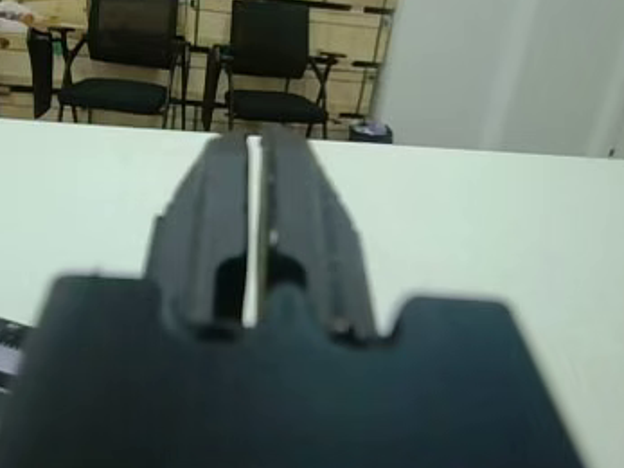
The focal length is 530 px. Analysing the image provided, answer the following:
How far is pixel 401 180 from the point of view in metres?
0.586

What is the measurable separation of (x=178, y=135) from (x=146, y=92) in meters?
1.884

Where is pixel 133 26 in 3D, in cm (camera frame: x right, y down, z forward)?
(-83.1, -97.5, 234.2)

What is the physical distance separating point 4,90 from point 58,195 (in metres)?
2.417

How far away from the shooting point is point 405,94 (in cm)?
294.8

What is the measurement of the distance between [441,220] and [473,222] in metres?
0.031

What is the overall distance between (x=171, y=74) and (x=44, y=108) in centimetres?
61.7

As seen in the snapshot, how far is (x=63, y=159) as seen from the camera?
498mm

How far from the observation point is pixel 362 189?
540mm

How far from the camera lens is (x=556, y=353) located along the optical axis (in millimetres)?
334

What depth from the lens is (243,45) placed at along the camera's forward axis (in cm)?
257.8

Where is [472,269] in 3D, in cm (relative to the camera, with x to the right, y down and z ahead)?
(11.8, 2.5, 41.7)

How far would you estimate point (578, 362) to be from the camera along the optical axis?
329mm

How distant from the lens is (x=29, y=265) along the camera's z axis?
1.043ft

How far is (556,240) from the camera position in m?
0.497

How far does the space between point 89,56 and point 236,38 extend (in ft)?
2.378

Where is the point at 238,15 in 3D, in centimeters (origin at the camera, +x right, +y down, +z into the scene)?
(-35.9, -107.9, 251.8)

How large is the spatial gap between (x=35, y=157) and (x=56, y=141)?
0.202ft
